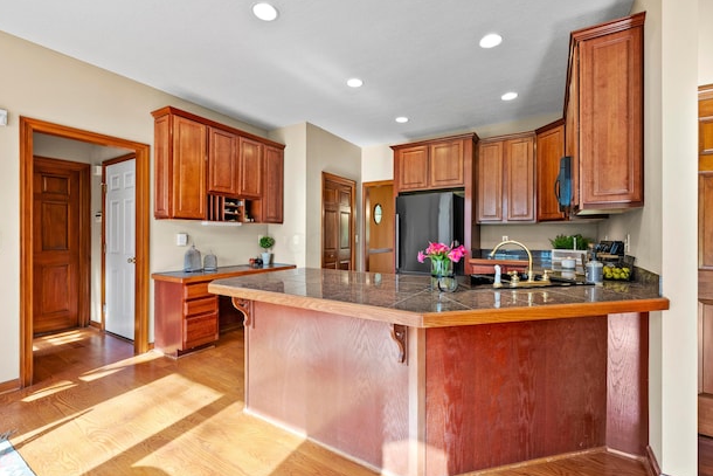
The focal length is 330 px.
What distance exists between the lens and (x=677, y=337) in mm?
1518

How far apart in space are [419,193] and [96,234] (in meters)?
4.23

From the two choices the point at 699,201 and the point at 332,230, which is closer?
the point at 699,201

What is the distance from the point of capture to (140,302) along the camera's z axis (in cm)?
342

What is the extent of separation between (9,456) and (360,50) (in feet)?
11.4

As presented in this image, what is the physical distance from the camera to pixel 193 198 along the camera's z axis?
3.53 metres

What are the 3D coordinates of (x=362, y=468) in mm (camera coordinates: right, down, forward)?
(33, 1188, 1699)

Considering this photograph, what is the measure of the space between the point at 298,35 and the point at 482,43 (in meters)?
1.43

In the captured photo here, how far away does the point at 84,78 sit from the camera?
2.98 meters

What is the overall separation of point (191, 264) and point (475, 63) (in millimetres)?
3496

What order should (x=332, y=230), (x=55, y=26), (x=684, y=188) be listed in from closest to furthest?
(x=684, y=188), (x=55, y=26), (x=332, y=230)

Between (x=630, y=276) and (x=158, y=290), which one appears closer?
(x=630, y=276)

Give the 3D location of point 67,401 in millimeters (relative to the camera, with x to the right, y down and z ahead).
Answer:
(-2096, 1186, 2415)

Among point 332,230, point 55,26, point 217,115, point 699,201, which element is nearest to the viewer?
point 699,201

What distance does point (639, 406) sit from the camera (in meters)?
1.74

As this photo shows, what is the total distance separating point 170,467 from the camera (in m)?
1.72

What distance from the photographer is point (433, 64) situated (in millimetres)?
2986

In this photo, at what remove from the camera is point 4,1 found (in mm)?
2213

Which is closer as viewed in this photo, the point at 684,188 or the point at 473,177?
the point at 684,188

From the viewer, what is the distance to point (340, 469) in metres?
1.70

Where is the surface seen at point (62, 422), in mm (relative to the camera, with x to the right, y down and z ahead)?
(-1881, 1182, 2132)

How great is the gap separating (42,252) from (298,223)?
2.99 metres

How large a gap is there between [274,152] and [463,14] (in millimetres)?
2883
